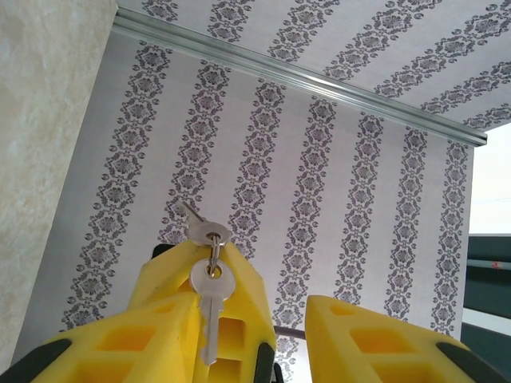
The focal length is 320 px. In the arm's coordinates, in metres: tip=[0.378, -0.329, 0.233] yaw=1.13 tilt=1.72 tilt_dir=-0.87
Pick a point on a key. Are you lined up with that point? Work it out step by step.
Key: pixel (215, 289)
Where the gripper would land, going straight down: (222, 304)
Offset right in the image ≈ -0.003 m
Offset up in the image ≈ -0.005 m, ignoring height (the point only appears above the landing spot because of the viewpoint)
Image right, in the arm's axes = (cos(yaw), sin(yaw)) = (cos(1.13), sin(1.13)) = (0.427, 0.904)
Image up, in the arm's axes = (-sin(yaw), cos(yaw)) = (-0.904, 0.427)
Move = offset right · image right + offset up · image up = -0.003 · (0.427, 0.904) + (-0.005) · (-0.904, 0.427) = (0.003, -0.005) m
Goal = tip + move = (0.378, -0.329) + (0.003, -0.005) = (0.381, -0.334) m
Length of the move = √(0.003² + (-0.005)²) = 0.006 m
Lined up (within 0.02 m)? 0.006 < 0.02, so yes
